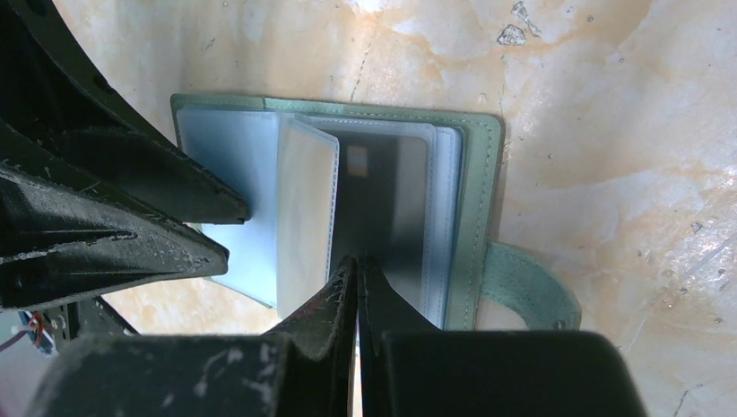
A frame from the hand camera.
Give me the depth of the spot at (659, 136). About 3.9 inches
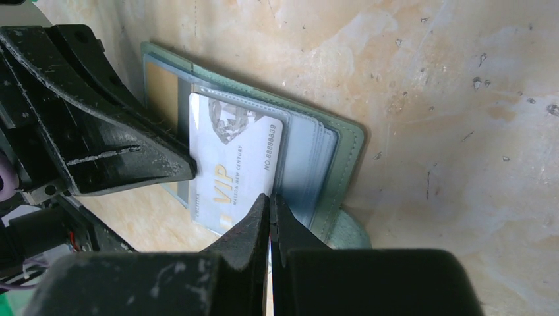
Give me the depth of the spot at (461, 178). About 4.0 inches
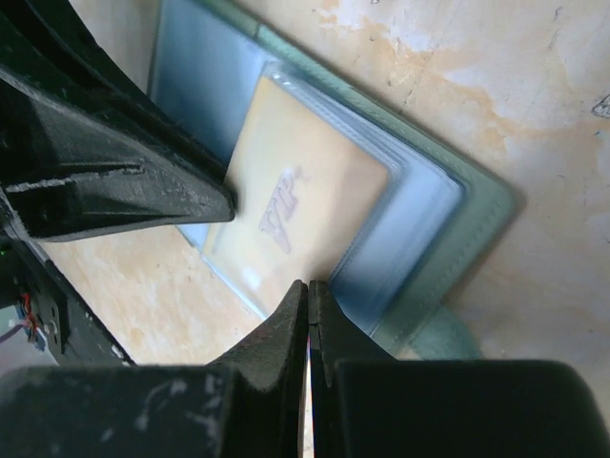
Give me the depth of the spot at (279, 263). About 6.1 inches
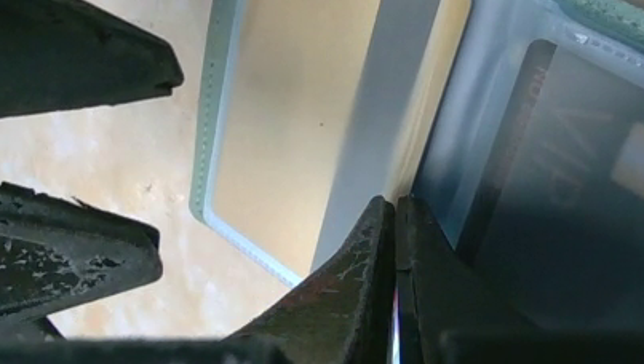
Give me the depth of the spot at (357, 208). About 6.2 inches
